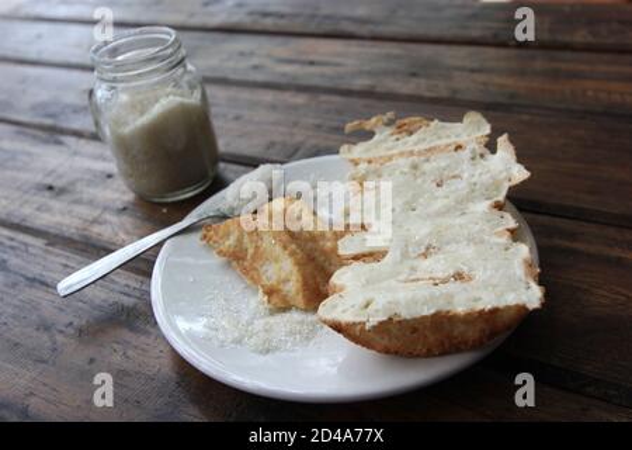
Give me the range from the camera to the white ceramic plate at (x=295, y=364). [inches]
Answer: 21.8 in
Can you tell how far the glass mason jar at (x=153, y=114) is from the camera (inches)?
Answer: 28.0 in
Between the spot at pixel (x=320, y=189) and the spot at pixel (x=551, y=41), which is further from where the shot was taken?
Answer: the spot at pixel (x=551, y=41)
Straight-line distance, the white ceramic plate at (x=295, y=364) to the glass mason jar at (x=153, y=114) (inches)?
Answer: 9.6 in
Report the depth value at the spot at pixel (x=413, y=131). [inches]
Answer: 28.1 in
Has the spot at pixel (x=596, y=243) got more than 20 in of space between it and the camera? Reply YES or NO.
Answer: YES
